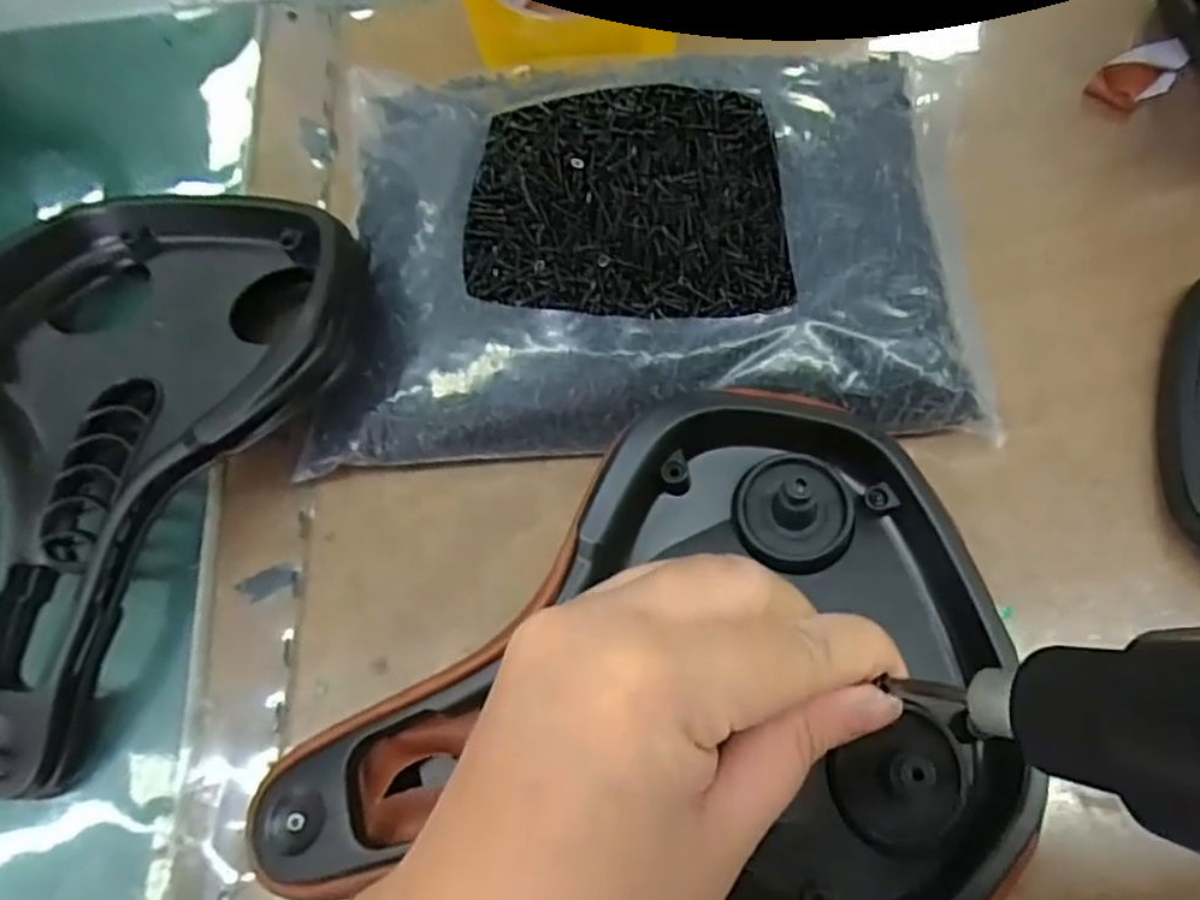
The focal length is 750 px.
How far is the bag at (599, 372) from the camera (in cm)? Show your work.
Endpoints: (294, 474), (998, 425)
Physical span ≈ 31.9 cm
Span in the image = √((998 - 294)² + (474 - 425)²) = 706 px
Depth = focal length · physical span / span in the image = 750 · 31.9 / 706 = 33.9 cm
